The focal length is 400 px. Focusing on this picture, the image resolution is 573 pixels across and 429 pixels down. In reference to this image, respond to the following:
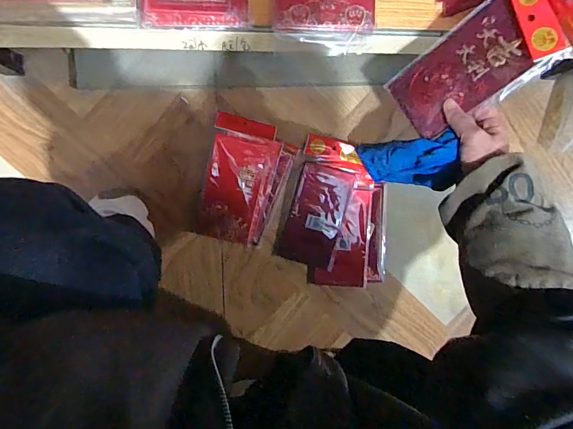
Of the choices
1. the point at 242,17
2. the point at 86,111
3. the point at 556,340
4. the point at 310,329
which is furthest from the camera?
the point at 310,329

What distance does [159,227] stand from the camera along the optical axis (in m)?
0.660

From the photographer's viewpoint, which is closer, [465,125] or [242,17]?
[465,125]

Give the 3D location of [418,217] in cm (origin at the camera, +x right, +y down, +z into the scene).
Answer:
(22.4, 0.5, 67.8)

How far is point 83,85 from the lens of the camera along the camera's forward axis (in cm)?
62.6

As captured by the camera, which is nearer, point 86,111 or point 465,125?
point 465,125

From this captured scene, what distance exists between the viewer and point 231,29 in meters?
0.514

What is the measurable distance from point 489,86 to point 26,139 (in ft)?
2.188

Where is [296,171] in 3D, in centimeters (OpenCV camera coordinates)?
(1.6, -7.0, 66.0)

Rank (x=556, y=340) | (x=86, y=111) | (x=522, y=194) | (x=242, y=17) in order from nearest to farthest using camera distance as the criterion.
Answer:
(x=556, y=340)
(x=522, y=194)
(x=242, y=17)
(x=86, y=111)

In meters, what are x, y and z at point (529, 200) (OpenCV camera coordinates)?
(0.242, -0.014, 0.398)

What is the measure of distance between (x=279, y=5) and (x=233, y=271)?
1.334 ft

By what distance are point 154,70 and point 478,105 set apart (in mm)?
474

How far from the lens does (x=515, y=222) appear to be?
0.388m

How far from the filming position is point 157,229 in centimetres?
66.1

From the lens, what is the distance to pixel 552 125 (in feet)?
2.235

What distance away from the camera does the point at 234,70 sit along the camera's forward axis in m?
0.649

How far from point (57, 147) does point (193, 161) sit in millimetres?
213

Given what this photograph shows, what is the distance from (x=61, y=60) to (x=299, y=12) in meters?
0.382

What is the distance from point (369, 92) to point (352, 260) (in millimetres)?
282

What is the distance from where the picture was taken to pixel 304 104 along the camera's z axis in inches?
26.33

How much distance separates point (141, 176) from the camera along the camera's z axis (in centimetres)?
65.2

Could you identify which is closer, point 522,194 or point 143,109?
point 522,194
